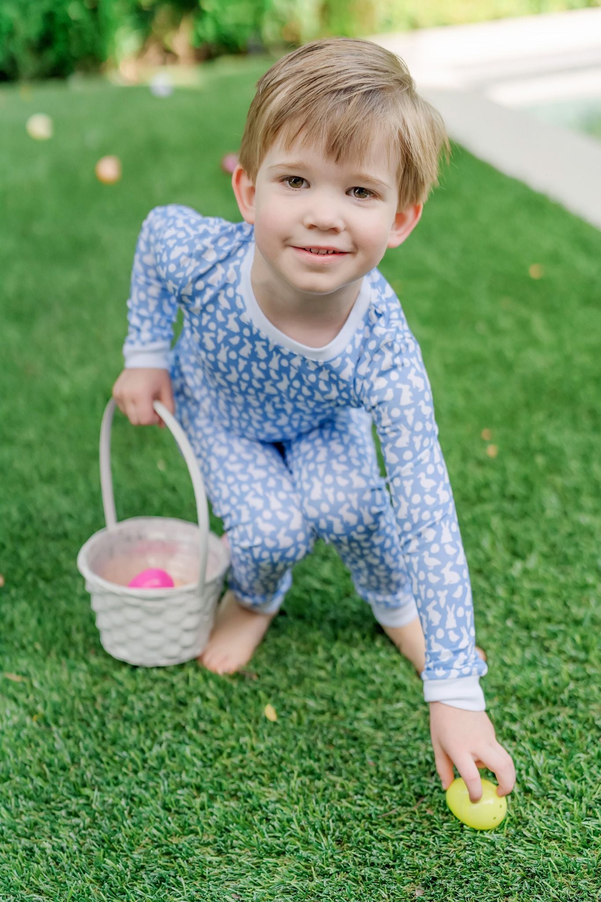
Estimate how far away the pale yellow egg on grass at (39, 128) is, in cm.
563.7
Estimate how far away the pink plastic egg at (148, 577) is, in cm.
194.8
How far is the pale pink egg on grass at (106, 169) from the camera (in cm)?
475.0
